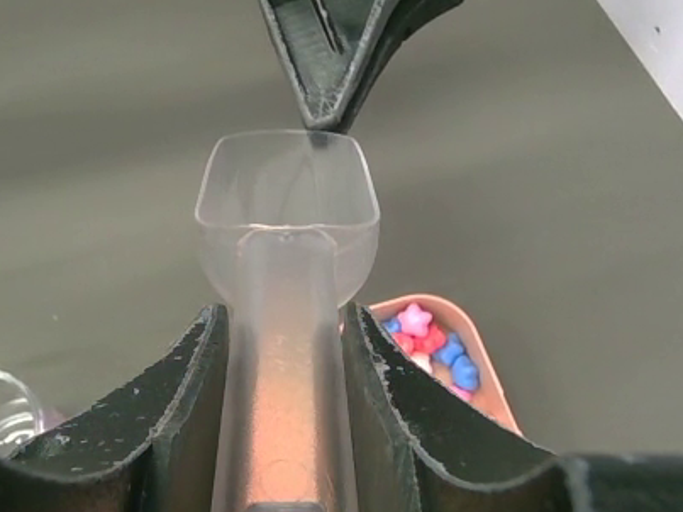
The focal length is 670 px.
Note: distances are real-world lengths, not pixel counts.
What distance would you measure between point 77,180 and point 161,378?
493mm

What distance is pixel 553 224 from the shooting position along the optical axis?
0.548 m

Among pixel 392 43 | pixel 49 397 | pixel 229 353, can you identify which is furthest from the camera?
pixel 49 397

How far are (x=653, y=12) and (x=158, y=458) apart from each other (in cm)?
66.2

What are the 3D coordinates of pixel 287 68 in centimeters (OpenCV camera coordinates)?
(-2.3, -8.0, 27.9)

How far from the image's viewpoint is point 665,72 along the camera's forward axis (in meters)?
0.613

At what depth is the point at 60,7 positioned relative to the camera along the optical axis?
2.076ft

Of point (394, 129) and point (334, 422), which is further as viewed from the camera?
point (394, 129)

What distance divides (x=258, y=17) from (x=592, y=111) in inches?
12.84

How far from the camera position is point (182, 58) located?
0.610 meters

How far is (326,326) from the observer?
15.2 cm

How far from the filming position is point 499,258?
1.744 feet

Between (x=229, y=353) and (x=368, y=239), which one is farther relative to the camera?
(x=368, y=239)

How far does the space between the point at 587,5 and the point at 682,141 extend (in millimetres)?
175

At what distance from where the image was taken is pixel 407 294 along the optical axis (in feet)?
1.683

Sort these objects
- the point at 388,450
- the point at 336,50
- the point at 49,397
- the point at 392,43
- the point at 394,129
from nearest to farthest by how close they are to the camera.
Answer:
the point at 388,450 < the point at 336,50 < the point at 392,43 < the point at 49,397 < the point at 394,129

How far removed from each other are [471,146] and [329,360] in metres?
0.467

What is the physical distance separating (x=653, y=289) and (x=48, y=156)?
0.506 m

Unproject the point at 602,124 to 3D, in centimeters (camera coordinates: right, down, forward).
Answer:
(23.2, -11.7, 59.8)

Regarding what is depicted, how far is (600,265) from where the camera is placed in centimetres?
53.3

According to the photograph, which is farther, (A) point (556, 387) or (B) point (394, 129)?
(B) point (394, 129)

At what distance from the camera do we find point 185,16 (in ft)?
2.086

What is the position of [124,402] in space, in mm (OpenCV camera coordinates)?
(-30, 20, 90)
